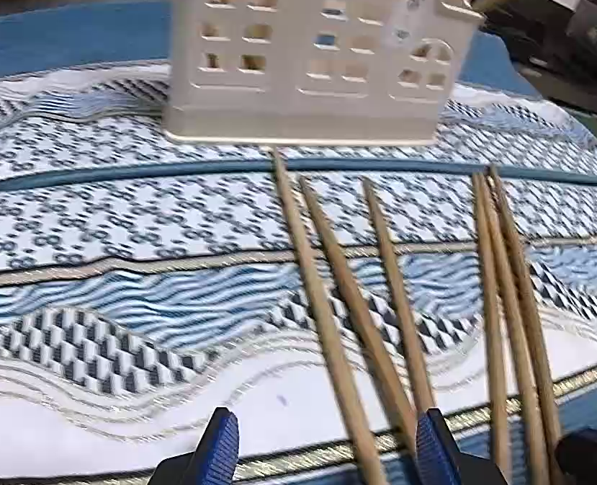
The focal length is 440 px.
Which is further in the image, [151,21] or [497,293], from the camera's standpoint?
[151,21]

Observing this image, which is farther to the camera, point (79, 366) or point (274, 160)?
point (274, 160)

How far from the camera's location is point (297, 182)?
10.07 inches

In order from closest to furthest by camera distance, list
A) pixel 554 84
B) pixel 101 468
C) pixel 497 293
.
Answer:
1. pixel 101 468
2. pixel 497 293
3. pixel 554 84

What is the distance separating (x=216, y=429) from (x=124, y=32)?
410 mm

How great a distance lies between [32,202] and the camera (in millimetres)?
205

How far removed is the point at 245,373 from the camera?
16.6 centimetres

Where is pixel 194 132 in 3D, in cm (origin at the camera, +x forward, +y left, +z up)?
(26.0, 6.3, 6.7)

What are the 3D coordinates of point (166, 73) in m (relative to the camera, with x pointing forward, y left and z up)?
(0.334, 0.107, 0.140)

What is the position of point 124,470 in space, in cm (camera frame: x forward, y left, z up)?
(13.0, 6.2, -7.6)

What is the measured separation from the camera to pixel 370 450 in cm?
14.6

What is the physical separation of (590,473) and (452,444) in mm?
94

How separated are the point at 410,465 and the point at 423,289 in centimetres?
9.2

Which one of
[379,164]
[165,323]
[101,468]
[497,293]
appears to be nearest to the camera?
[101,468]

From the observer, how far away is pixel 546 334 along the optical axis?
209 millimetres

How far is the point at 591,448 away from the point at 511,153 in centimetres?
26.4

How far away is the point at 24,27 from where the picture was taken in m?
0.374

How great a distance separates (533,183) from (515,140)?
0.201 ft

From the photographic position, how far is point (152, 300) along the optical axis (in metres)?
0.182

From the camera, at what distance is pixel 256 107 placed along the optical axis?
0.842 feet

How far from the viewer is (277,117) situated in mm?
264

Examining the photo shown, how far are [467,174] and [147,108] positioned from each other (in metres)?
0.228

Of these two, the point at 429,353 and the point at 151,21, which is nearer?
the point at 429,353
